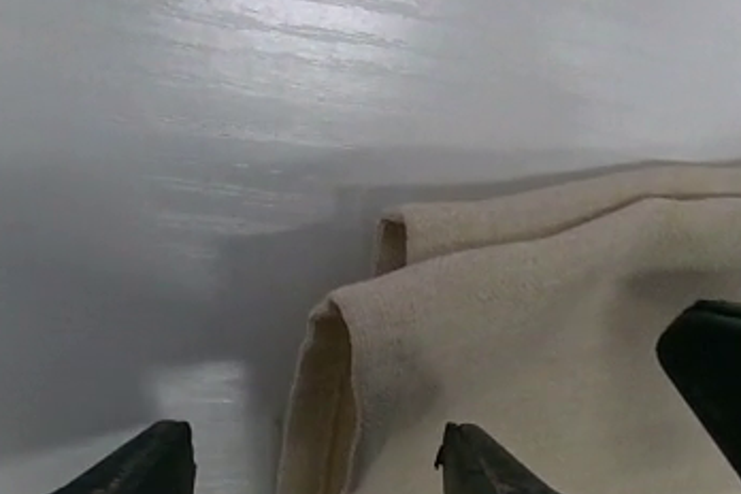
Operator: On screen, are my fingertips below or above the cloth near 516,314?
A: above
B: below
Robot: B
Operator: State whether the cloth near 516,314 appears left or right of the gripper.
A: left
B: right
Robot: B
